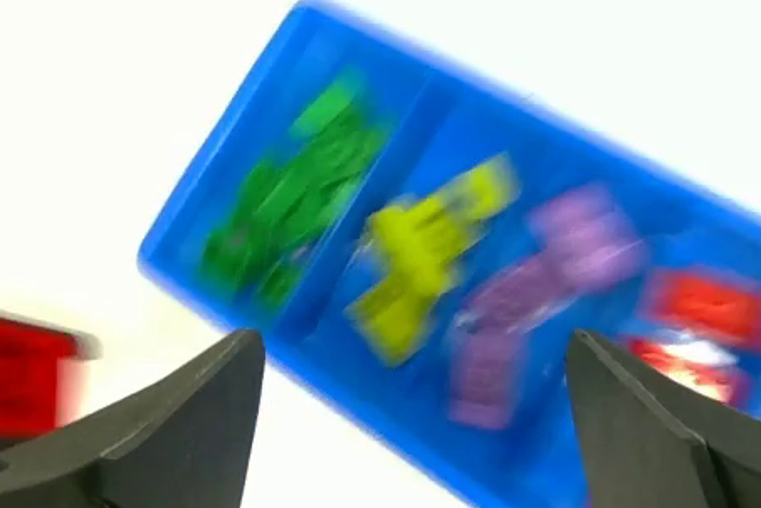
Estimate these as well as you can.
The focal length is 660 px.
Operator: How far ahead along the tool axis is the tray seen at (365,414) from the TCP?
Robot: around 3.0 in
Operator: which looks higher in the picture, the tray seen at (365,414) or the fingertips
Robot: the fingertips
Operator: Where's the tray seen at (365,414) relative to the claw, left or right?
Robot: left
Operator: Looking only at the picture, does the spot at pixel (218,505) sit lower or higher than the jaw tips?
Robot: lower
